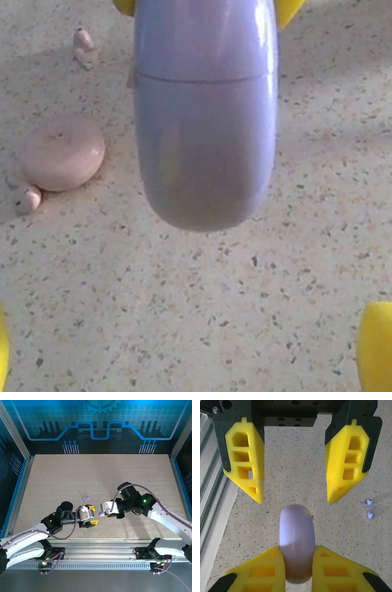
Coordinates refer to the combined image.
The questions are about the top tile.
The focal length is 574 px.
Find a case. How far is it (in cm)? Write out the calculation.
Pixel: (203, 78)
Edges: (134, 78), (278, 78)
Apparent size = 278 - 134 = 144 px
Actual size ≈ 1.9 cm
Distance from the camera = focal length × actual size / apparent size = 574 × 1.9 / 144 = 7.6 cm
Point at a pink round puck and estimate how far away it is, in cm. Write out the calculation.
Pixel: (64, 154)
Edges: (23, 175), (103, 135)
Apparent size = √((103 - 23)² + (175 - 135)²) = 89 px
Actual size ≈ 5.0 cm
Distance from the camera = focal length × actual size / apparent size = 574 × 5.0 / 89 = 32.2 cm
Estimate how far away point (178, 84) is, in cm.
7.3
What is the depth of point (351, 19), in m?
0.374
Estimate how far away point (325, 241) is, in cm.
27.4
